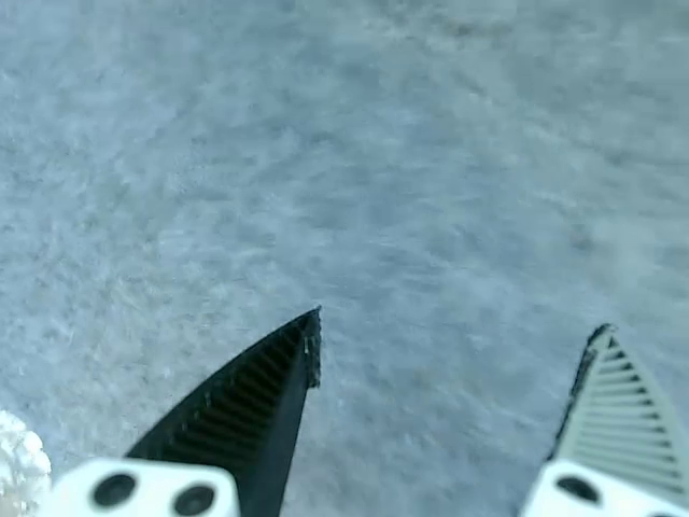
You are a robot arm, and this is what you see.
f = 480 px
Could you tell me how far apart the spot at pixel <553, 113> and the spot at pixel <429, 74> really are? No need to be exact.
4 centimeters
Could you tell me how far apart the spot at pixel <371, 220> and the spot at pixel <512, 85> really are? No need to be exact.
6 centimeters
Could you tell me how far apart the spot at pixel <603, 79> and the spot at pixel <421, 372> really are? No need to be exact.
10 centimeters
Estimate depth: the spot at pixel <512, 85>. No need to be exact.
14 centimeters
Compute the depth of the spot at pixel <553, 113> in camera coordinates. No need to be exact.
14 centimeters
